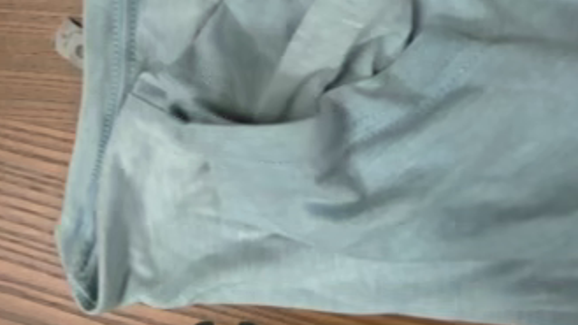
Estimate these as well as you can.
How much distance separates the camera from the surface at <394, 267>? about 256 mm
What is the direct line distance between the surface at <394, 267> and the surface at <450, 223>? about 31 mm
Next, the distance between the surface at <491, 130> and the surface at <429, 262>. about 63 mm
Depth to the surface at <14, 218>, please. about 270 mm
